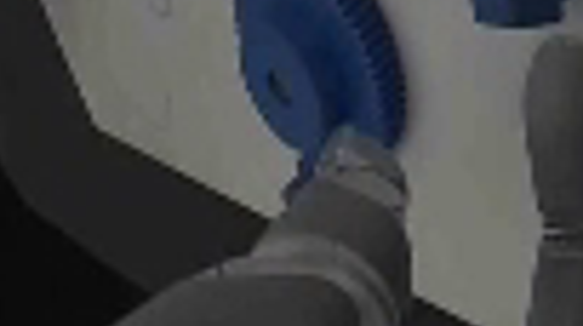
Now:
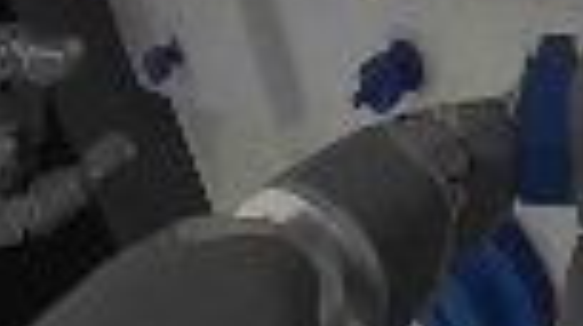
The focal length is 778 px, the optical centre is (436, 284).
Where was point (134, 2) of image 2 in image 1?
out of view
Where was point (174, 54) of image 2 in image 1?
out of view
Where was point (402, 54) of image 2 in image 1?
out of view
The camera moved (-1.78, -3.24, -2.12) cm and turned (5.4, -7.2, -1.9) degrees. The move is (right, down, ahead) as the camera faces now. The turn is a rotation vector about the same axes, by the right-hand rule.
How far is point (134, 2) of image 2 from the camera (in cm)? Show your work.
In image 1: out of view, so can't triangulate
Depth ≈ 31.2 cm
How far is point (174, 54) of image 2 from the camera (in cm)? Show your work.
In image 1: out of view, so can't triangulate
Depth ≈ 29.8 cm
